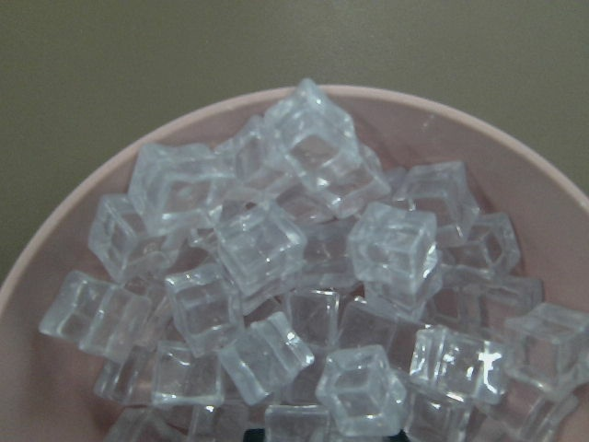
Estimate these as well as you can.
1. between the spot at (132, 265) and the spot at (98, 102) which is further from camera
The spot at (98, 102)
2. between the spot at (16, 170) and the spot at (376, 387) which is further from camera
The spot at (16, 170)
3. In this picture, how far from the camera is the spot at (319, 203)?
156 mm
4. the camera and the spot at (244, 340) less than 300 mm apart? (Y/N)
Y
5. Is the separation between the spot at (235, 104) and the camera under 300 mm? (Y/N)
Y
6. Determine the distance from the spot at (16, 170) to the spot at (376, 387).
215 mm
